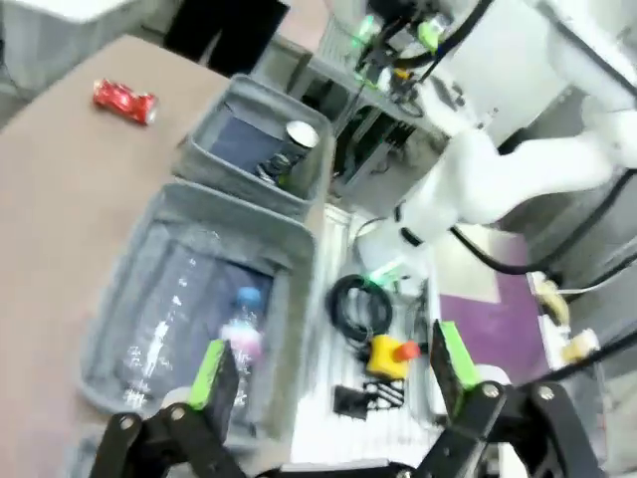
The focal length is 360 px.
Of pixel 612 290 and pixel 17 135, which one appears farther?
pixel 612 290

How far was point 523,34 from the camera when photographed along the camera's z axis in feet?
7.242

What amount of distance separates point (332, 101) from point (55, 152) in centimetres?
180.2

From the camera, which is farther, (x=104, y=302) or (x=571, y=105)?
(x=571, y=105)

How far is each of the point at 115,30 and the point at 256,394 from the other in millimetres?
1156

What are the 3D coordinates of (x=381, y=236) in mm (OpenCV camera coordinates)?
(145, -19, 821)

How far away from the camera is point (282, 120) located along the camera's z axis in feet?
2.398

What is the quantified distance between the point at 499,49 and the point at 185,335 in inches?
120.43

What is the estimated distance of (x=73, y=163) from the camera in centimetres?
45.9

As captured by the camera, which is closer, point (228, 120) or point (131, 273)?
point (131, 273)

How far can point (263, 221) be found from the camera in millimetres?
479

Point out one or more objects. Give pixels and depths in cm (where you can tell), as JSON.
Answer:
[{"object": "red can", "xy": [124, 100], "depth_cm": 53.3}, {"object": "basket", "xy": [227, 108]}, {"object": "black can", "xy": [291, 149], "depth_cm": 57.1}]

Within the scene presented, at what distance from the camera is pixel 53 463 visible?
250 millimetres

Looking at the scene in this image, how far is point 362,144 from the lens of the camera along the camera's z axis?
2.044 m

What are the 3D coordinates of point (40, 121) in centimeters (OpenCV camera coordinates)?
(-47.3, -20.8, 45.7)

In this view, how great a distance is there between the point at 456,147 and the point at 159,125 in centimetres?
57.4

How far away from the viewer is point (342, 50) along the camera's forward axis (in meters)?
1.887

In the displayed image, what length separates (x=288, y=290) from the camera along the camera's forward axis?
50.9 centimetres
